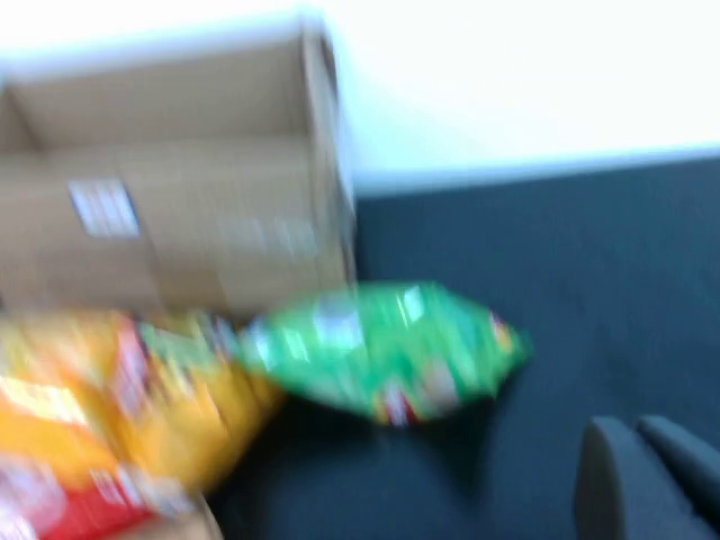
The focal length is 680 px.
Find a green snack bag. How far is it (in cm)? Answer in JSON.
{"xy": [396, 354], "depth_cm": 44.2}
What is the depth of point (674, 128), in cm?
64.1
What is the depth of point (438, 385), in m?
0.447
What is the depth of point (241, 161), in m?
0.429
